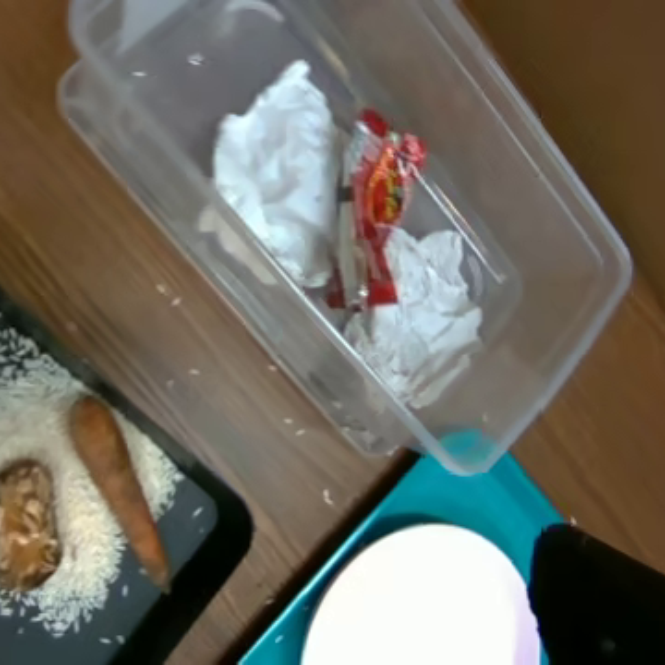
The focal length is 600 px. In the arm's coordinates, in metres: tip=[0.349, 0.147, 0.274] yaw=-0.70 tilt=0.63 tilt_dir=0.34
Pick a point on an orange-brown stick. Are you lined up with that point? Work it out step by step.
Orange-brown stick: pixel (100, 442)
Spot straight below the gripper: (89, 425)
Offset right in the image ≈ 0.006 m
Offset up in the image ≈ -0.009 m
Image right, in the arm's axes = (cos(yaw), sin(yaw)) = (cos(-0.70), sin(-0.70)) = (0.765, -0.644)
Image up, in the arm's axes = (-sin(yaw), cos(yaw)) = (0.644, 0.765)
Move = offset right × image right + offset up × image up = 0.006 × (0.765, -0.644) + (-0.009) × (0.644, 0.765) = (-0.001, -0.011) m
Target = tip + move = (0.349, 0.147) + (-0.001, -0.011) = (0.348, 0.136) m
Length of the move = √((-0.001)² + (-0.011)²) = 0.011 m
Lined up (within 0.02 m)? 0.011 < 0.02, so yes
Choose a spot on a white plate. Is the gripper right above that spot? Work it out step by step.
White plate: pixel (423, 603)
Spot straight below the gripper: (89, 425)
Offset right in the image ≈ 0.230 m
Offset up in the image ≈ -0.129 m
Image right, in the arm's axes = (cos(yaw), sin(yaw)) = (cos(-0.70), sin(-0.70)) = (0.765, -0.644)
Image up, in the arm's axes = (-sin(yaw), cos(yaw)) = (0.644, 0.765)
Move = offset right × image right + offset up × image up = 0.230 × (0.765, -0.644) + (-0.129) × (0.644, 0.765) = (0.093, -0.247) m
Target = tip + move = (0.349, 0.147) + (0.093, -0.247) = (0.442, -0.100) m
Length of the move = √(0.093² + (-0.247)²) = 0.264 m
Lined up (within 0.02 m)? 0.264 ≥ 0.02, so no
